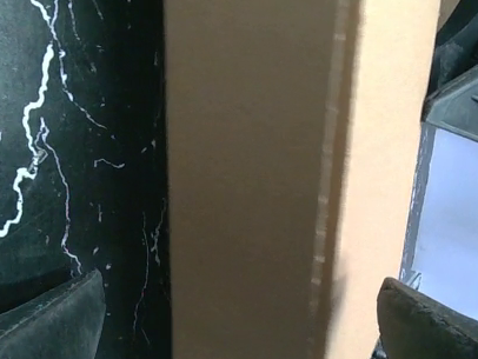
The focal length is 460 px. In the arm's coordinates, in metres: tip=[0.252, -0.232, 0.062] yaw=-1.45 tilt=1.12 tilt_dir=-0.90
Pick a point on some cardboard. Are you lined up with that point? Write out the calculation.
Cardboard: pixel (300, 42)
Spot straight below the gripper: (237, 287)
Error right in the picture ~ -0.004 m
Error up in the picture ~ 0.073 m
Picture right, in the arm's axes = (cos(yaw), sin(yaw)) = (cos(-1.45), sin(-1.45)) = (0.121, -0.993)
Picture up, in the arm's axes = (-sin(yaw), cos(yaw)) = (0.993, 0.121)
Move = error right * picture right + error up * picture up = -0.004 * (0.121, -0.993) + 0.073 * (0.993, 0.121) = (0.072, 0.013) m
Target = tip + move = (0.252, -0.232) + (0.072, 0.013) = (0.324, -0.219) m
Length of the move = sqrt(0.072**2 + 0.013**2) = 0.073 m
Lined up (within 0.02 m)? 0.073 >= 0.02, so no
